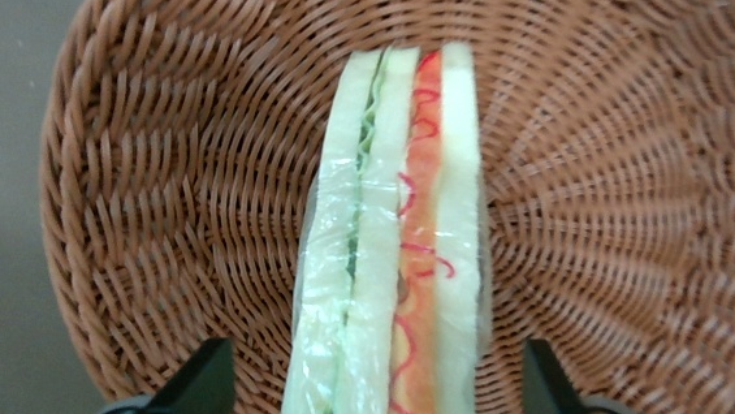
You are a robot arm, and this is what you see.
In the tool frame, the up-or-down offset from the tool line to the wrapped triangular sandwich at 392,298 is 0.027 m up.
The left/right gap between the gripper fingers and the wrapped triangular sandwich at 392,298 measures 0.005 m right.
